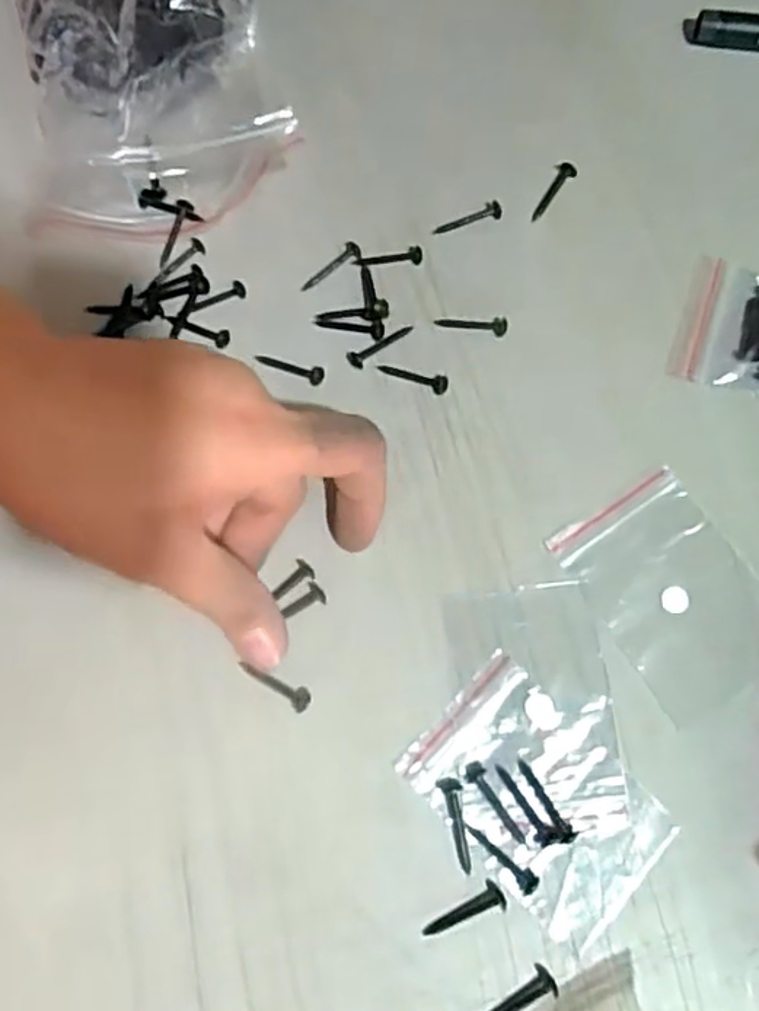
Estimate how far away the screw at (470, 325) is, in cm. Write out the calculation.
Edge pixels: (433, 324), (508, 324)
Real span ~ 3.2 cm
Span in pixels = 508 - 433 = 75 px
Focal length ~ 820 px
Distance from the camera = focal length * real span / span in pixels = 820 * 3.2 / 75 = 35.0 cm
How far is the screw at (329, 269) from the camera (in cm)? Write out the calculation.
Edge pixels: (300, 288), (360, 249)
Real span ~ 3.1 cm
Span in pixels = sqrt((360 - 300)**2 + (288 - 249)**2) = 72 px
Distance from the camera = focal length * real span / span in pixels = 820 * 3.1 / 72 = 35.3 cm
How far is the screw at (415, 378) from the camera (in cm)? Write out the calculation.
Edge pixels: (376, 368), (448, 381)
Real span ~ 3.0 cm
Span in pixels = sqrt((448 - 376)**2 + (381 - 368)**2) = 73 px
Distance from the camera = focal length * real span / span in pixels = 820 * 3.0 / 73 = 33.7 cm
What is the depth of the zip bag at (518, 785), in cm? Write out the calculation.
Edge pixels: (451, 700), (644, 879)
Real span ~ 9.5 cm
Span in pixels = sqrt((644 - 451)**2 + (879 - 700)**2) = 263 px
Distance from the camera = focal length * real span / span in pixels = 820 * 9.5 / 263 = 29.6 cm
